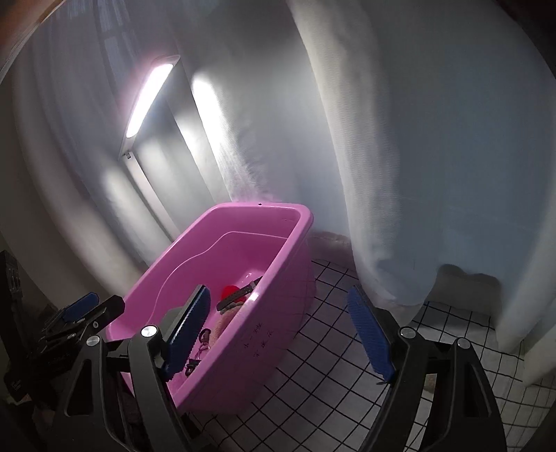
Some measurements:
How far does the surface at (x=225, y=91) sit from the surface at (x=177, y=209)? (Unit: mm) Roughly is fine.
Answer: 348 millimeters.
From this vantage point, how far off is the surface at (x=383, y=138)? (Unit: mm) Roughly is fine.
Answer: 150 millimeters.
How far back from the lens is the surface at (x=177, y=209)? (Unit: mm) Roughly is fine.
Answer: 506 millimeters.
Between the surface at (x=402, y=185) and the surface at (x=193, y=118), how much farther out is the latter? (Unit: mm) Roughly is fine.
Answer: 190 millimeters.
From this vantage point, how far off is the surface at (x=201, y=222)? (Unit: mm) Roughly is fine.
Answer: 417 millimeters.
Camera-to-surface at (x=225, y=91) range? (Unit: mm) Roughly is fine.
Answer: 249 millimeters.
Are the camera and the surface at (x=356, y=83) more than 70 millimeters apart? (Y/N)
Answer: Y.
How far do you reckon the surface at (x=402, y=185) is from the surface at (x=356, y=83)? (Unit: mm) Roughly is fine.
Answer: 100 millimeters.
